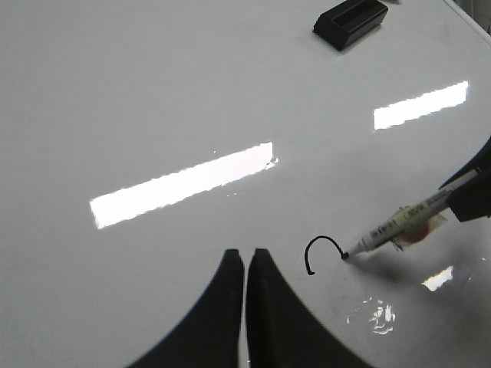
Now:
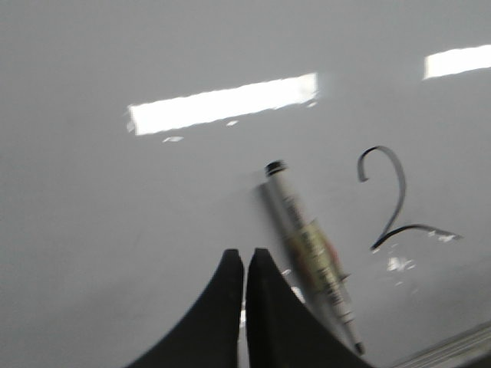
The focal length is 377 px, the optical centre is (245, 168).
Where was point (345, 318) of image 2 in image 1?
out of view
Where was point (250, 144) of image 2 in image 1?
[196, 256]
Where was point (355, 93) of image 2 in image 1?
[290, 187]
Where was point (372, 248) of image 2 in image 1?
hidden
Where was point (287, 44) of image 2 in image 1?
[221, 152]
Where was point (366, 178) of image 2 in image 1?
[312, 271]
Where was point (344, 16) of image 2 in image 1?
[271, 117]
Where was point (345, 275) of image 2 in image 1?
out of view
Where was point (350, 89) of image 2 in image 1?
[285, 184]
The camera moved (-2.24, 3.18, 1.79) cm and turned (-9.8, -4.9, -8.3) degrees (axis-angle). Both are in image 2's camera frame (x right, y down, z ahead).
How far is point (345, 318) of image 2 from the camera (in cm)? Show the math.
Match in image 1: out of view, so can't triangulate
Depth by eye ≈ 26.3 cm
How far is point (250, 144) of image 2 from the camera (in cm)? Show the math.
Match in image 1: (196, 256)
Lens distortion: small
Without the rotation = (196, 256) rotated by (9.8, 4.9, 8.3) degrees = (222, 184)
Parallax in y = 184 - 144 = 40 px
Pixels from centre = 184 - 168 = 16 px
Depth = (focal length · move down - pixels from centre · move ahead) / parallax = (377 · 3.18 - 16 · 1.79) / 40 = (1198.86 - 28.64) / 40 = 1170.22 / 40 = 29.3 cm
